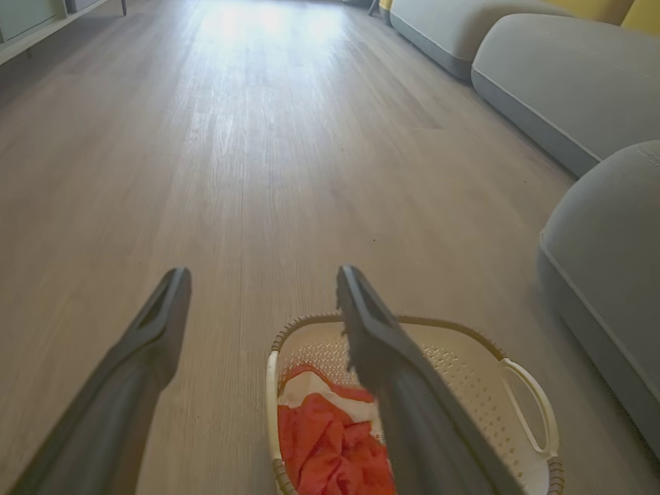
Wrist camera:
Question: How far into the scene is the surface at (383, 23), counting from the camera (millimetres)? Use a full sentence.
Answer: Measured from the camera, the surface at (383, 23) is 2713 millimetres away.

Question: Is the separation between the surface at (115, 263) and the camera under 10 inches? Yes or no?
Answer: no

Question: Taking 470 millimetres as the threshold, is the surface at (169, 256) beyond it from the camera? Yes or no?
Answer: yes

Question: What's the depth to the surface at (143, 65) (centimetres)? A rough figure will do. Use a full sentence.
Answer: The surface at (143, 65) is at a depth of 147 centimetres.

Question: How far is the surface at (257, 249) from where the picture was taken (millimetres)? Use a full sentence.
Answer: In camera coordinates, the surface at (257, 249) has a depth of 780 millimetres.

